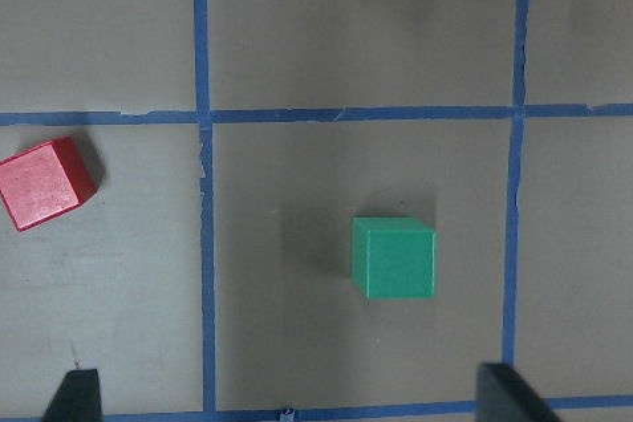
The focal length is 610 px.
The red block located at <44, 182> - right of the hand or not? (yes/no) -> no
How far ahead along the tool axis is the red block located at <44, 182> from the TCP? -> approximately 259 mm
